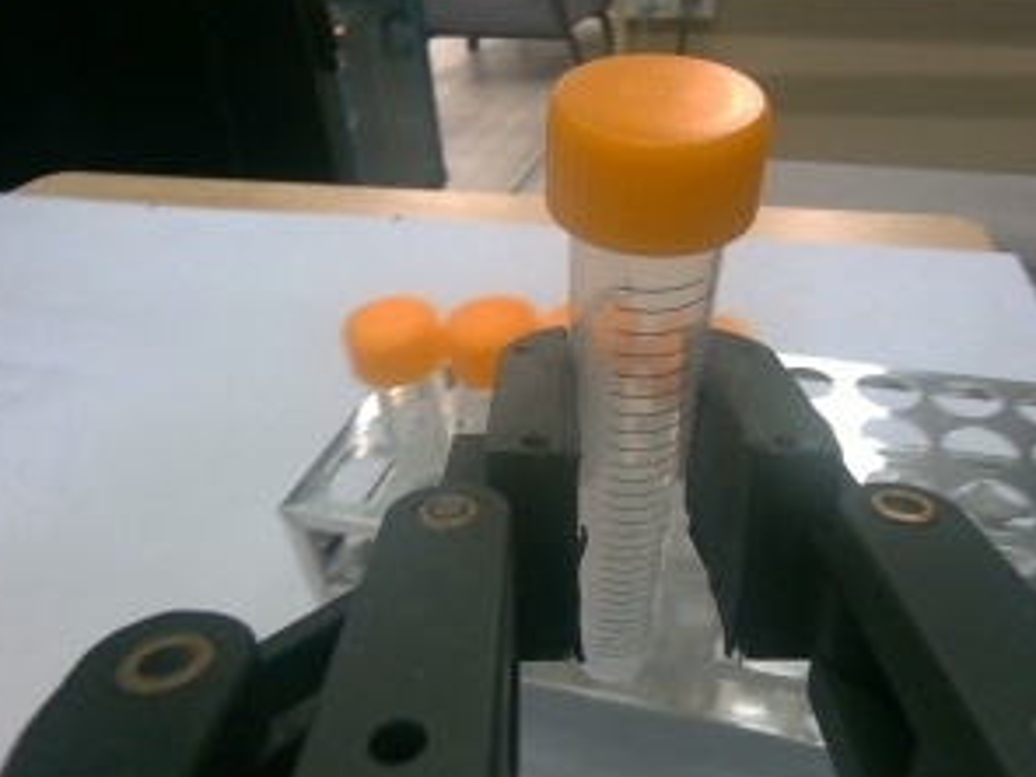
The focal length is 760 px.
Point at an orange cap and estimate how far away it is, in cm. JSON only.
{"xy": [393, 341], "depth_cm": 16.1}
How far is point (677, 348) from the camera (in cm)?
8.3
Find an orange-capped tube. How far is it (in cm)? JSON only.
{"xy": [624, 176], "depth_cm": 6.5}
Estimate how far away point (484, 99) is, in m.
3.221
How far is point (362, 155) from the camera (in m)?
1.757
